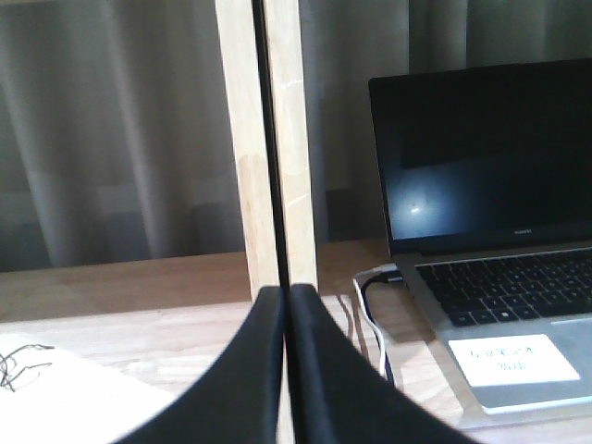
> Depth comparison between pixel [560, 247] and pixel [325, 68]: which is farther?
Of pixel [560, 247] and pixel [325, 68], the more remote from the camera is pixel [325, 68].
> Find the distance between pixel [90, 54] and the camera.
Pixel [90, 54] appears at a camera distance of 23.0 in.
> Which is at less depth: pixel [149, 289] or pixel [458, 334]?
Between pixel [458, 334] and pixel [149, 289], the nearer to the camera turns out to be pixel [458, 334].
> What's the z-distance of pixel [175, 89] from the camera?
Pixel [175, 89] has a depth from the camera of 23.9 in.
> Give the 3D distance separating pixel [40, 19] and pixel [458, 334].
The 3D distance between pixel [40, 19] and pixel [458, 334] comes to 23.1 in.
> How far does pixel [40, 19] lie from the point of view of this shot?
The distance between the camera and pixel [40, 19] comes out to 22.3 in.
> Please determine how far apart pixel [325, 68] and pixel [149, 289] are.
As the crow flies, pixel [325, 68] to pixel [149, 289] is 13.9 in.
